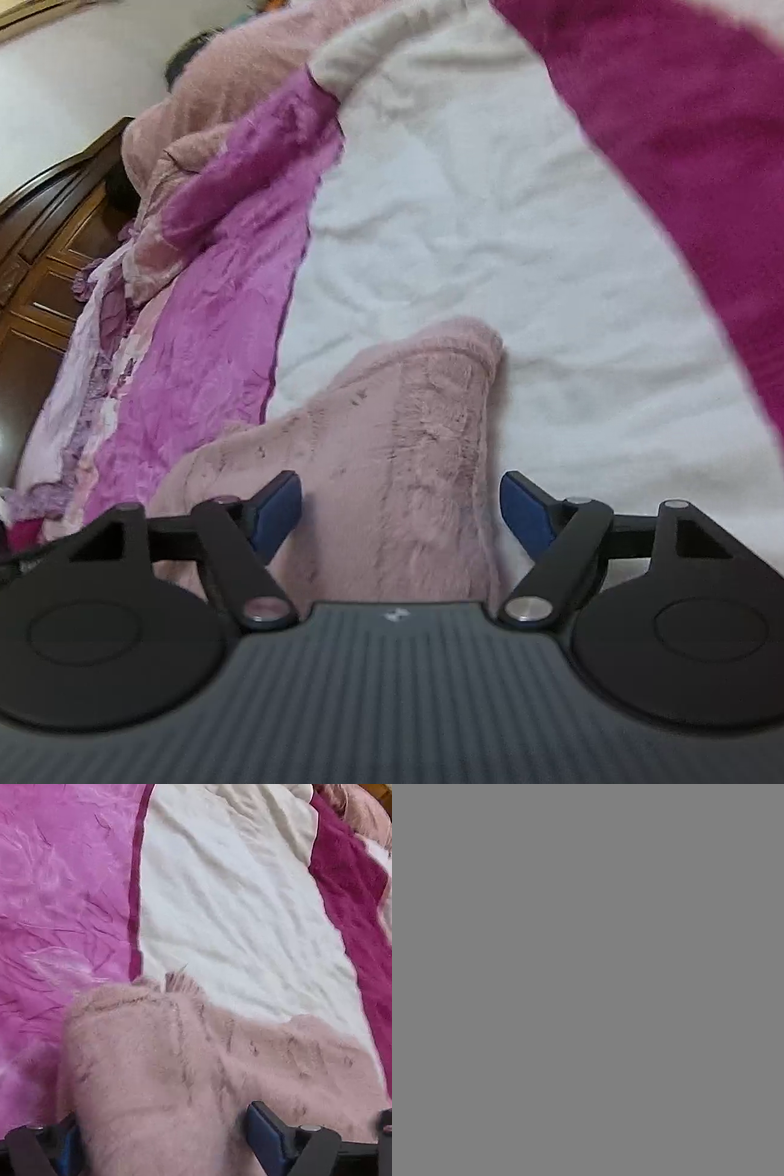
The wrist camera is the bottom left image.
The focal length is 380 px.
Is the fluffy pale pink garment seen at <168, 1068> at a shallower depth than the spot at <139, 834>? (yes/no)
yes
What's the depth to the spot at <264, 895>?
0.42 metres
What's the range from the camera to the spot at <164, 1077>?
0.14 metres
